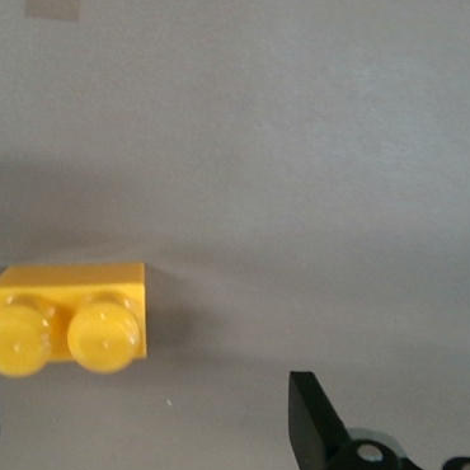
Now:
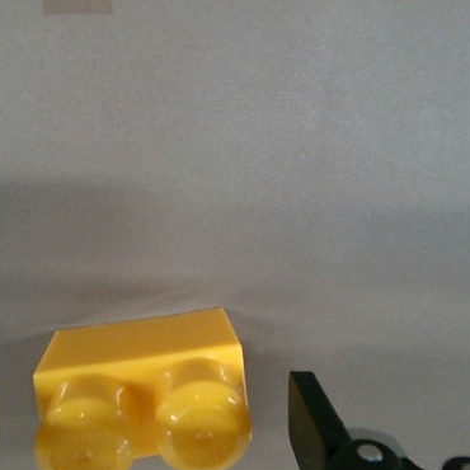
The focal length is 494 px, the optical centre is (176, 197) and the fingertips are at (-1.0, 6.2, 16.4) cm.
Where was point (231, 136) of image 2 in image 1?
[163, 128]
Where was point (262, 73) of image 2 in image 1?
[192, 81]
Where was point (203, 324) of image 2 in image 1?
[123, 270]
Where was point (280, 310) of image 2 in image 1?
[190, 269]
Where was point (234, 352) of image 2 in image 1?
[138, 289]
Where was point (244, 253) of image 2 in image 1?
[164, 221]
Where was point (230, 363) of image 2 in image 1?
[134, 297]
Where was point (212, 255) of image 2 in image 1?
[139, 220]
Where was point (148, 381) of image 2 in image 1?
[71, 303]
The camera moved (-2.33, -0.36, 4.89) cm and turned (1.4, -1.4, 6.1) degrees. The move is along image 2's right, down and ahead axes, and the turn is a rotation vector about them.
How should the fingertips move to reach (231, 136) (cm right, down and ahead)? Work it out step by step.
Same point in image 1: (163, 128)
Lens distortion: small
Corrected for the turn = (163, 128) rotated by (-1.4, 1.4, -6.1) degrees = (168, 141)
Disparity in x = 168 - 231 = -63 px
Pixels from centre = 168 - 176 = -8 px
Depth = (focal length × move right - pixels from centre × move ahead) / disparity = (494 × (-2.33) - (-8) × 4.89) / (-63) = (-1151.02 - (-39.12)) / (-63) = -1111.9 / (-63) = 17.6 cm
Right of the camera = (x - centre x) × depth / focal length = (231 - 176) × 17.6 / 494 = 2.0 cm
Down from the camera = (y - centre y) × depth / focal length = (136 - 197) × 17.6 / 494 = -2.2 cm
From the fingertips = (right, down, depth) - fingertips = (2.0, -2.2, 17.6) - (-1.0, 6.2, 16.4) = (3.0, -8.4, 1.2) cm
Between the fingers? no
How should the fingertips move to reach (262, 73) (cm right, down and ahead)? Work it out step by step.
Same point in image 1: (192, 81)
Lens distortion: small
Corrected for the turn = (192, 81) rotated by (-1.4, 1.4, -6.1) degrees = (192, 92)
Disparity in x = 192 - 262 = -70 px
Pixels from centre = 192 - 176 = 16 px
Depth = (focal length × move right - pixels from centre × move ahead) / disparity = (494 × (-2.33) - 16 × 4.89) / (-70) = (-1151.02 - 78.24) / (-70) = -1229.26 / (-70) = 17.6 cm
Right of the camera = (x - centre x) × depth / focal length = (262 - 176) × 17.6 / 494 = 3.1 cm
Down from the camera = (y - centre y) × depth / focal length = (73 - 197) × 17.6 / 494 = -4.4 cm
From the fingertips = (right, down, depth) - fingertips = (3.1, -4.4, 17.6) - (-1.0, 6.2, 16.4) = (4.1, -10.6, 1.2) cm
Between the fingers? no
